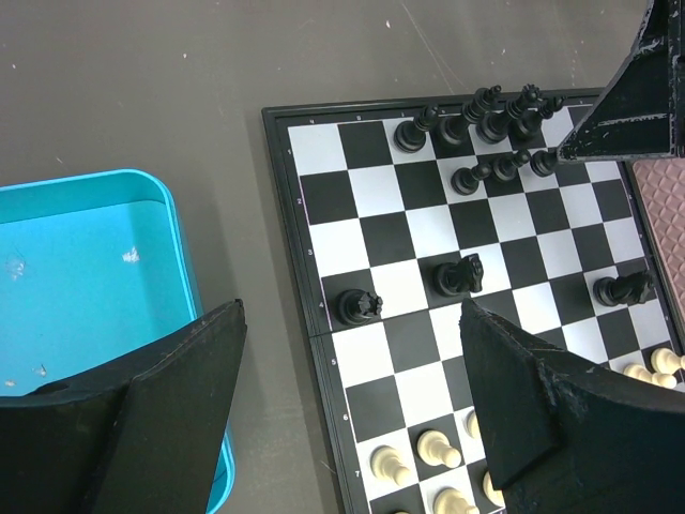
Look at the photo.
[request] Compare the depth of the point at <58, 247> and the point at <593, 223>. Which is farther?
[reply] the point at <593, 223>
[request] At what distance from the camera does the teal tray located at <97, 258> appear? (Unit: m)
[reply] 0.258 metres
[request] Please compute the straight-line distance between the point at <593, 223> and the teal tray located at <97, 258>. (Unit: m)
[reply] 0.373 metres
